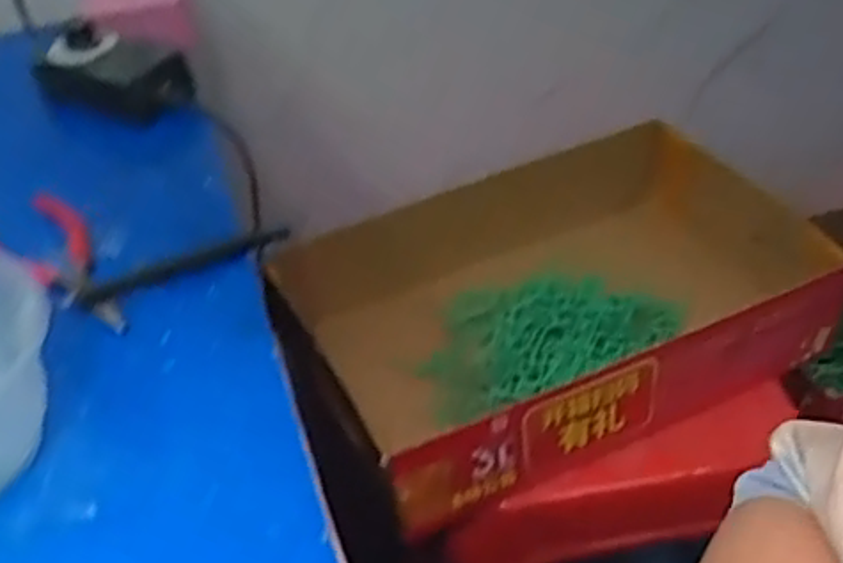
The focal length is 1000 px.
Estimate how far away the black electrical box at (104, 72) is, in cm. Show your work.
Endpoints: (40, 58), (194, 100)
Physical size: about 10.1 cm
Size in pixels = sqrt((194 - 40)^2 + (100 - 58)^2) = 160 px
Depth = focal length * physical size / size in pixels = 1000 * 10.1 / 160 = 63.1 cm
